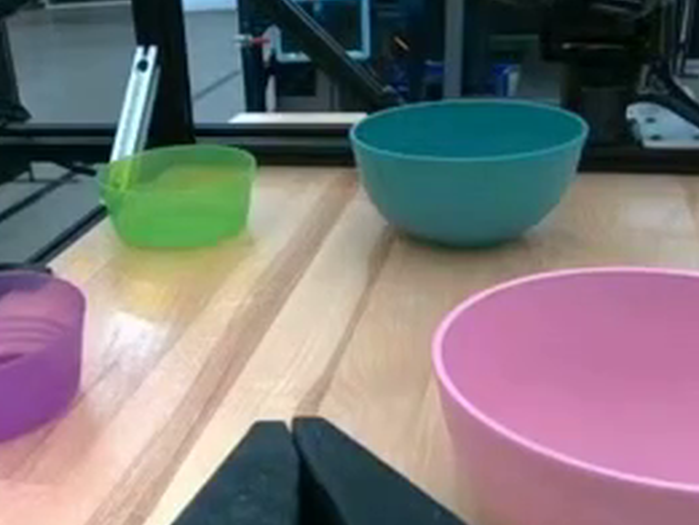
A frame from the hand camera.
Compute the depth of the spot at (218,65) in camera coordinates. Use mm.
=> That's 3482 millimeters.
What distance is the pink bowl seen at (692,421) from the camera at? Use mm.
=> Around 366 millimeters.
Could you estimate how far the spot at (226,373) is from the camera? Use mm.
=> Estimated at 443 millimeters.
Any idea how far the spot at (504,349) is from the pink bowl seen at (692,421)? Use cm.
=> Estimated: 7.9 centimeters.
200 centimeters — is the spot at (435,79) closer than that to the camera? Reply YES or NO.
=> NO
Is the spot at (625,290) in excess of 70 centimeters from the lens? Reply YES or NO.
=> NO
